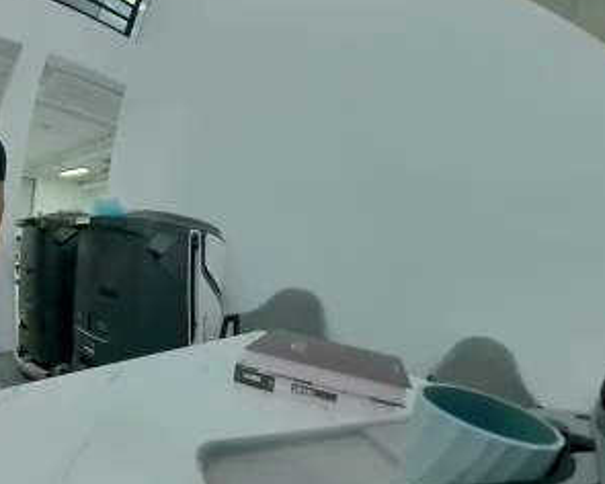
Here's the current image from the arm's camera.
measured depth of pixel x=122, y=288 (meters) ... 1.14
measured depth of pixel x=359, y=144 (meters) ... 1.59
measured depth of pixel x=462, y=85 (meters) ... 1.44
measured depth of pixel x=454, y=331 (meters) ... 1.27
measured depth of pixel x=228, y=407 (meters) ... 0.34
measured depth of pixel x=48, y=462 (meters) ... 0.16
pixel x=480, y=183 distance to camera (meters) ... 1.34
direct distance pixel x=359, y=144–pixel x=122, y=288 (meters) ... 1.28
